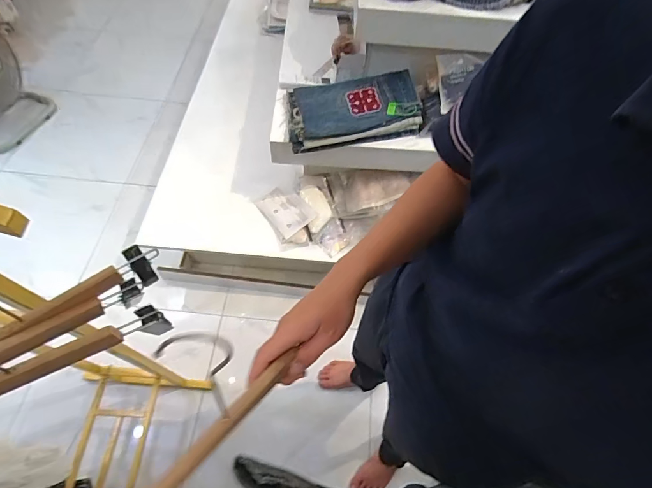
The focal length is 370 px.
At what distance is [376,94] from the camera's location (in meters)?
1.156

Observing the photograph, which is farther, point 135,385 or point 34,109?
point 34,109

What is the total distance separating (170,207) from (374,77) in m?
0.799

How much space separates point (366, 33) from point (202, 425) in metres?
1.365

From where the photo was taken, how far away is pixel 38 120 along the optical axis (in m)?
1.828

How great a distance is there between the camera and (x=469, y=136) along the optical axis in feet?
1.146

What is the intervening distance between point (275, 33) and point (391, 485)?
193.8 centimetres

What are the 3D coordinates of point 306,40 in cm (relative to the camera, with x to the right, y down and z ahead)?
(-7.4, -78.0, 143.5)

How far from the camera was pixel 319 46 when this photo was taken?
4.761 feet

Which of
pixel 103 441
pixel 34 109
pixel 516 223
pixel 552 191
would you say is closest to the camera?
pixel 552 191

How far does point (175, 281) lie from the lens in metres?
1.459

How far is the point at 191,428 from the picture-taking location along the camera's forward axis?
50.83 inches

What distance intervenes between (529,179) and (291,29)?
143.3cm

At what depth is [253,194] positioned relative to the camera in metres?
1.367

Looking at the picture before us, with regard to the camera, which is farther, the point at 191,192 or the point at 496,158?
the point at 191,192

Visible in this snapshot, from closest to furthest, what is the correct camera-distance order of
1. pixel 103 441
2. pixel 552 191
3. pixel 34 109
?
pixel 552 191 → pixel 103 441 → pixel 34 109

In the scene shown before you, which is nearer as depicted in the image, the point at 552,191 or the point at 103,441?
the point at 552,191

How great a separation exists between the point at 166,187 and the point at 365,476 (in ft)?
3.880

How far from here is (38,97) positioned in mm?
1882

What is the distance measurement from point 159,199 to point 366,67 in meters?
0.836

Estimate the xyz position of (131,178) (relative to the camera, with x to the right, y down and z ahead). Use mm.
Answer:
(-934, -314, 1802)

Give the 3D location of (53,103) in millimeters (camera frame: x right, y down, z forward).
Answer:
(-1399, -723, 1927)

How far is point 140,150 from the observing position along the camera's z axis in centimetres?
188.8
